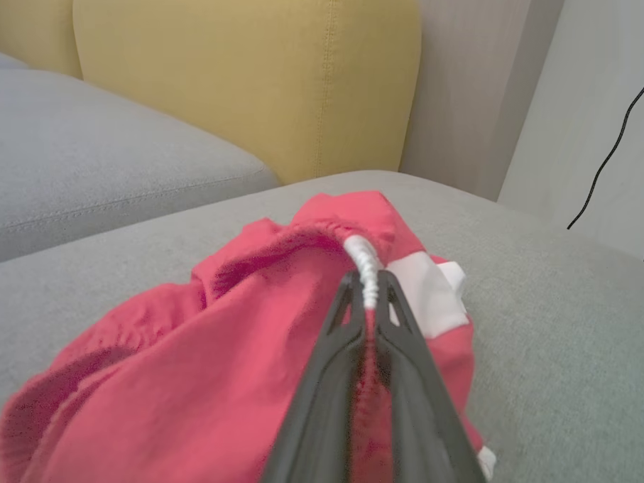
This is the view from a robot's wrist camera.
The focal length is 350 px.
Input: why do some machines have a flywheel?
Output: It stores rotational energy and smooths out changes in speed.
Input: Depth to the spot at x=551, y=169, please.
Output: 839 mm.
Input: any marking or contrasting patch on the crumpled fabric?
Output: Yes, it has white areas that stand out against the pinkish-red.
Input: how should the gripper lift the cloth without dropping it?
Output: Pinch a raised fold firmly and lift slowly so the fabric doesn't slip out.
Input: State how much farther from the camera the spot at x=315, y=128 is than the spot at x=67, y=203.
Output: 197 mm.
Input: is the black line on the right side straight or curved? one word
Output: Curved
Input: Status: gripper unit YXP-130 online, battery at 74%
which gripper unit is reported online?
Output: Unit YXP-130
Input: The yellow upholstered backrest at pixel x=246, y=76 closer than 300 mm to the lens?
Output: No.
